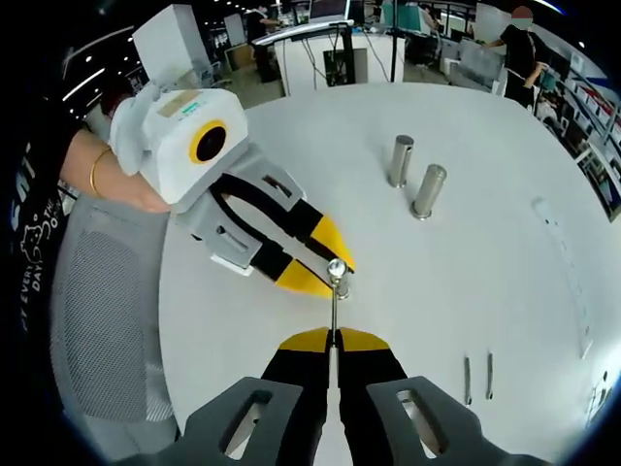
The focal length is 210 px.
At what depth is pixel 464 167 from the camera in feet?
0.795

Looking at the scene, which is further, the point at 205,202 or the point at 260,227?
the point at 260,227

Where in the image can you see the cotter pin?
(333, 312)

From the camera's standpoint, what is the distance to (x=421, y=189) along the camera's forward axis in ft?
0.603

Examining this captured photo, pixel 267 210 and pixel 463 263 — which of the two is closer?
pixel 267 210

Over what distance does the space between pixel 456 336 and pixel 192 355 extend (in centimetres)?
26.9

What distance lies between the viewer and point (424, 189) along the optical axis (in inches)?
7.05

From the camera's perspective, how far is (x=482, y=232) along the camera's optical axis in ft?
0.627

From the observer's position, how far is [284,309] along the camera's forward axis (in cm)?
18.0

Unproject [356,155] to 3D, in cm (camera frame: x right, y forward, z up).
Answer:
(4.6, 26.8, 11.2)

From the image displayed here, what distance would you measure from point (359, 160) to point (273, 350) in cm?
24.9

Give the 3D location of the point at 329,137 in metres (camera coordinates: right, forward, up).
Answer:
(0.009, 0.296, 0.156)

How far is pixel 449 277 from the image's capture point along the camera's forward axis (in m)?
0.175

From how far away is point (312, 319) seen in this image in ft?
0.568

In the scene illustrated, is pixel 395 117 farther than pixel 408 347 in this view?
Yes

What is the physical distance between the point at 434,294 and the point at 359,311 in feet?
0.242

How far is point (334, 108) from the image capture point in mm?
346

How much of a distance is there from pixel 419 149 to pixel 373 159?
0.081 metres
